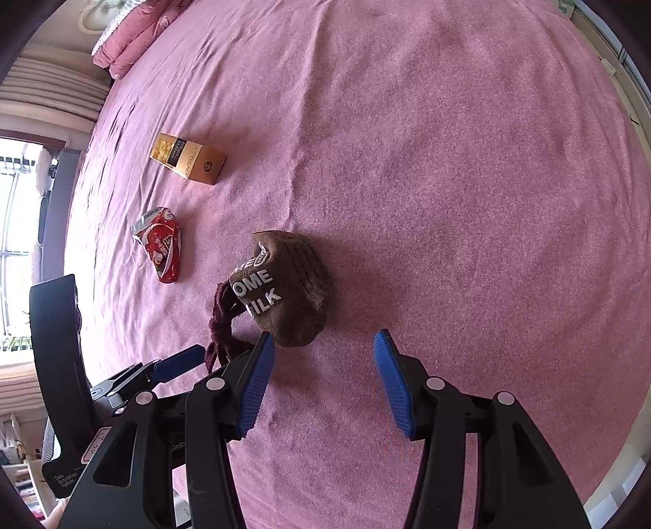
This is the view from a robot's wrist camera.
**Depth of the spot at (267, 421) from the viewer?
1) 19.2 cm 2) 31.1 cm**
1

**Depth of the spot at (370, 431) from the viewer?
1) 10.8 cm 2) 7.5 cm 3) 15.6 cm 4) 22.4 cm**
3

**Depth of the spot at (455, 346) from the viewer?
1) 25.8 cm 2) 13.6 cm**
2

**Depth of the spot at (506, 197) from the viewer?
1) 19.4 cm 2) 12.3 cm**
2

**Depth of the spot at (393, 169) from the viewer?
1) 15.4 cm 2) 24.6 cm 3) 39.3 cm**
1

**Depth of the spot at (221, 126) from the viewer?
1) 47.0 cm 2) 23.0 cm**
2

**What's the camera depth reading for the spot at (316, 217)?
1) 12.3 cm 2) 17.6 cm**
2

